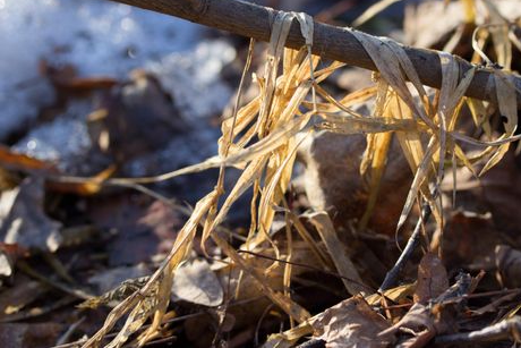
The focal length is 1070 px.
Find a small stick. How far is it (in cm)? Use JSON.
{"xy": [407, 251], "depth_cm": 60.0}
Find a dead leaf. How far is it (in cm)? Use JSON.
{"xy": [135, 228], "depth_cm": 76.0}
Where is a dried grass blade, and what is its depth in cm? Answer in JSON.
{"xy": [338, 253], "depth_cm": 63.0}
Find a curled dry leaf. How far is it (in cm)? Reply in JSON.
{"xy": [197, 283], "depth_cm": 64.4}
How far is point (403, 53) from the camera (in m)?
0.59
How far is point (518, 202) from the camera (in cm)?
73.0
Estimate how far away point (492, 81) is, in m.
0.62
